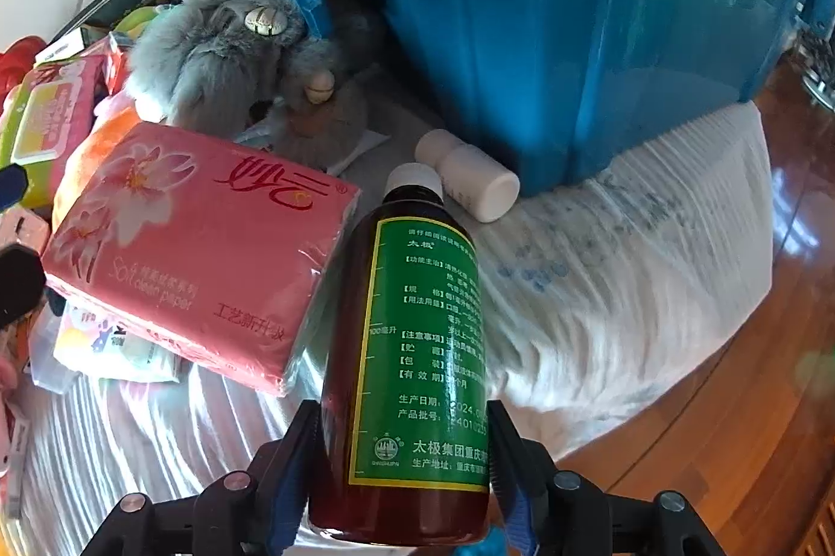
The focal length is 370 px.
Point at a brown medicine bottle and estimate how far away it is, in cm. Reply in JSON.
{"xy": [410, 359], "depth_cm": 9.5}
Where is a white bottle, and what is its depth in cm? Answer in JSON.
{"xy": [470, 177], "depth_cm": 15.4}
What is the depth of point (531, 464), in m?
0.082
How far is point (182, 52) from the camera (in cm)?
12.6
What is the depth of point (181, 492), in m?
0.143
